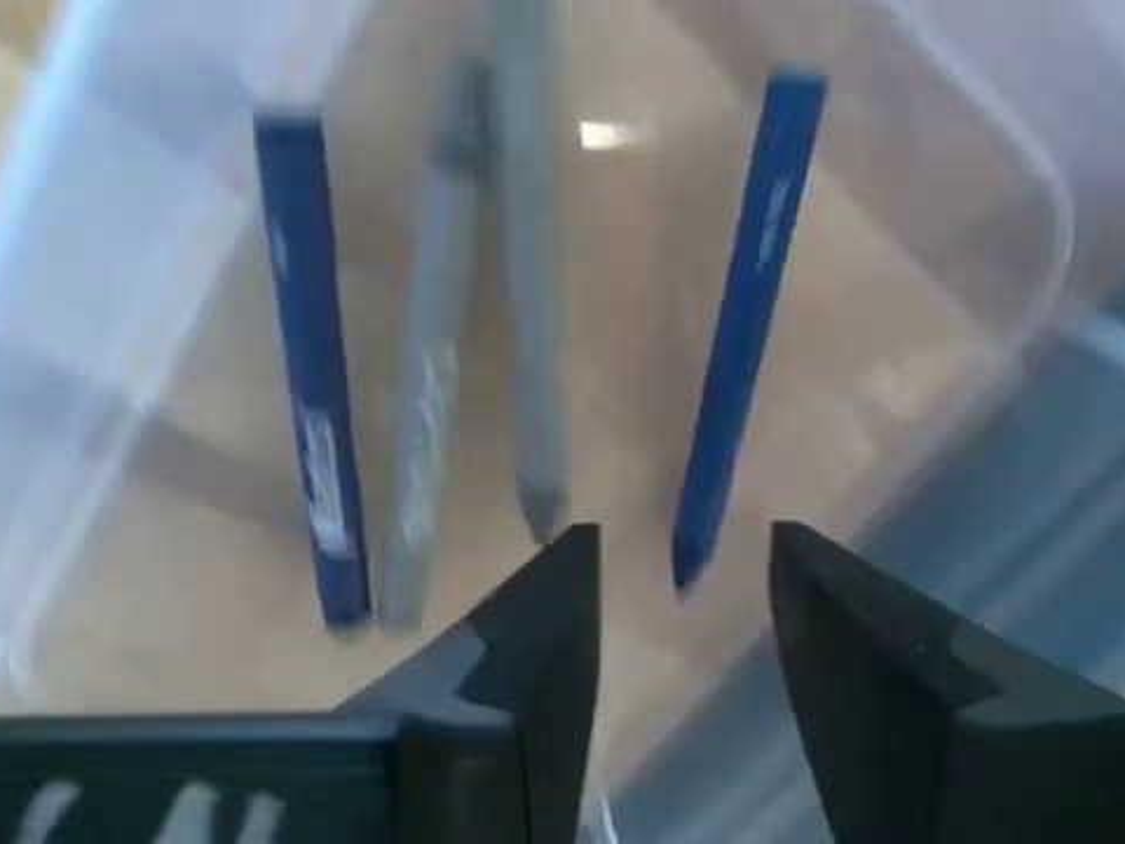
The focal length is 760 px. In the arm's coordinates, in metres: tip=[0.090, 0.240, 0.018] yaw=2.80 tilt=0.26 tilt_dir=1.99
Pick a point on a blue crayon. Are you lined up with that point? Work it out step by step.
Blue crayon: pixel (793, 90)
Where the gripper would land: (654, 444)
Gap right in the picture ≈ 0.015 m
Gap up in the picture ≈ 0.059 m
Picture right, in the arm's axes = (cos(yaw), sin(yaw)) = (cos(2.80), sin(2.80)) = (-0.942, 0.335)
Picture up, in the arm's axes = (-sin(yaw), cos(yaw)) = (-0.335, -0.942)
Move = gap right · picture right + gap up · picture up = 0.015 · (-0.942, 0.335) + 0.059 · (-0.335, -0.942) = (-0.034, -0.051) m
Goal = tip + move = (0.090, 0.240) + (-0.034, -0.051) = (0.056, 0.189) m
Distance to move = √((-0.034)² + (-0.051)²) = 0.061 m
Lined up (within 0.02 m)? 0.061 ≥ 0.02, so no
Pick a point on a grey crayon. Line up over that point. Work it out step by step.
Grey crayon: pixel (460, 139)
Where the gripper would land: (654, 444)
Gap right in the picture ≈ -0.027 m
Gap up in the picture ≈ 0.053 m
Picture right, in the arm's axes = (cos(yaw), sin(yaw)) = (cos(2.80), sin(2.80)) = (-0.942, 0.335)
Picture up, in the arm's axes = (-sin(yaw), cos(yaw)) = (-0.335, -0.942)
Move = gap right · picture right + gap up · picture up = -0.027 · (-0.942, 0.335) + 0.053 · (-0.335, -0.942) = (0.008, -0.059) m
Goal = tip + move = (0.090, 0.240) + (0.008, -0.059) = (0.098, 0.181) m
Distance to move = √(0.008² + (-0.059)²) = 0.060 m
Lined up before the move (within 0.02 m)? 0.060 ≥ 0.02, so no
